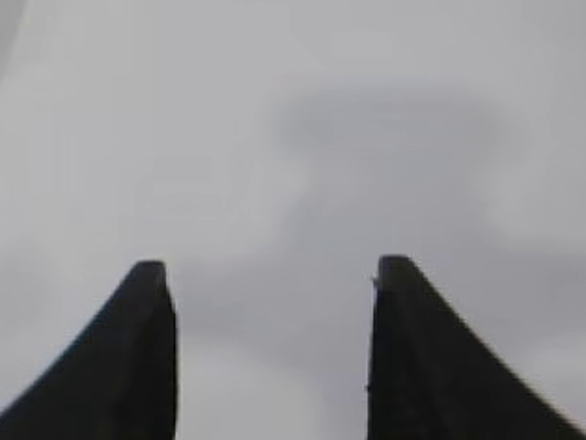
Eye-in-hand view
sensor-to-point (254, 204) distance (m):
0.397
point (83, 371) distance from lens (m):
0.092
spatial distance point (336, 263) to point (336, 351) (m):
0.038
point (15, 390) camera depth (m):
0.353
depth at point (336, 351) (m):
0.367
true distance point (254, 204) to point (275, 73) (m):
0.073
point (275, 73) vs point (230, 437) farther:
point (275, 73)
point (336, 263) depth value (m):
0.385
